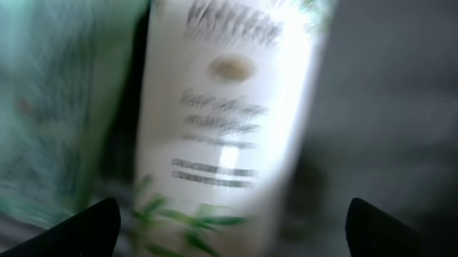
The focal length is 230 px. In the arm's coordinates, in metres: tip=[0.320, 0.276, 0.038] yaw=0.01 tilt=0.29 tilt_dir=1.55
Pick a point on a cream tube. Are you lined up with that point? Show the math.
Cream tube: at (226, 93)
Spot straight below the gripper: (227, 191)
Offset right in the image ≈ -0.001 m
Offset up in the image ≈ 0.048 m
Image right, in the arm's axes = (cos(yaw), sin(yaw)) = (cos(0.01), sin(0.01)) = (1.000, 0.010)
Image up, in the arm's axes = (-sin(yaw), cos(yaw)) = (-0.010, 1.000)
Move = offset right · image right + offset up · image up = -0.001 · (1.000, 0.010) + 0.048 · (-0.010, 1.000) = (-0.001, 0.048) m
Goal = tip + move = (0.320, 0.276) + (-0.001, 0.048) = (0.319, 0.324) m
Distance to move = √((-0.001)² + 0.048²) = 0.048 m
Lined up (within 0.02 m)? 0.048 ≥ 0.02, so no
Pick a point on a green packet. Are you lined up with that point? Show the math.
Green packet: at (67, 38)
Spot straight below the gripper: (227, 191)
Offset right in the image ≈ -0.057 m
Offset up in the image ≈ 0.067 m
Image right, in the arm's axes = (cos(yaw), sin(yaw)) = (cos(0.01), sin(0.01)) = (1.000, 0.010)
Image up, in the arm's axes = (-sin(yaw), cos(yaw)) = (-0.010, 1.000)
Move = offset right · image right + offset up · image up = -0.057 · (1.000, 0.010) + 0.067 · (-0.010, 1.000) = (-0.058, 0.066) m
Goal = tip + move = (0.320, 0.276) + (-0.058, 0.066) = (0.262, 0.342) m
Distance to move = √((-0.058)² + 0.066²) = 0.088 m
Lined up (within 0.02 m)? 0.088 ≥ 0.02, so no
